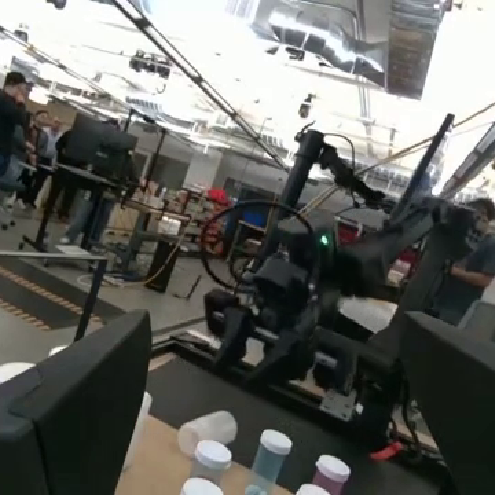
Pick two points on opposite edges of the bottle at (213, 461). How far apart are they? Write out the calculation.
Real span ≈ 2.6 cm
Edge pixels: (194, 457), (229, 466)
Span in the image = √((229 - 194)² + (466 - 457)²) = 36 px
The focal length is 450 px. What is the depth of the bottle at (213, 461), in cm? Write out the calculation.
Distance from the camera = focal length × real span / span in the image = 450 × 2.6 / 36 = 32.5 cm
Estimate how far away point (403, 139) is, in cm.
423.7
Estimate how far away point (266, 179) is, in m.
4.427
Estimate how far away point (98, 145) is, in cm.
346.8
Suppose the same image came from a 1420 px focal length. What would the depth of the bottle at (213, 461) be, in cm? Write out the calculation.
Distance from the camera = focal length × real span / span in the image = 1420 × 2.6 / 36 = 102.6 cm
